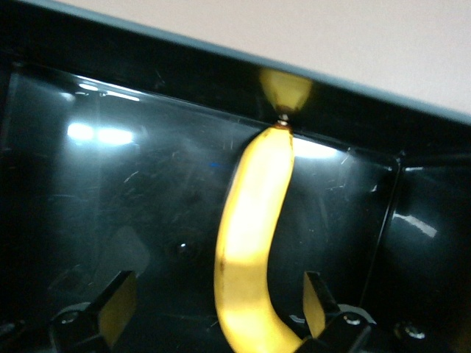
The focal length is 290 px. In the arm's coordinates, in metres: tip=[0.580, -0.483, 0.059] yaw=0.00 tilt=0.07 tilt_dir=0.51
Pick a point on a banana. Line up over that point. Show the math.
Banana: pixel (252, 327)
Spot straight below the gripper: (220, 272)
Error right in the picture ≈ 0.021 m
Error up in the picture ≈ -0.038 m
Picture right, in the arm's axes = (cos(yaw), sin(yaw)) = (cos(0.00), sin(0.00)) = (1.000, 0.000)
Picture up, in the arm's axes = (-sin(yaw), cos(yaw)) = (0.000, 1.000)
Move = error right * picture right + error up * picture up = 0.021 * (1.000, 0.000) + (-0.038) * (0.000, 1.000) = (0.021, -0.038) m
Target = tip + move = (0.580, -0.483) + (0.021, -0.038) = (0.601, -0.521) m
Length of the move = sqrt(0.021^2 + (-0.038)^2) = 0.043 m
Lined up before moving (within 0.02 m)? 0.043 >= 0.02, so no
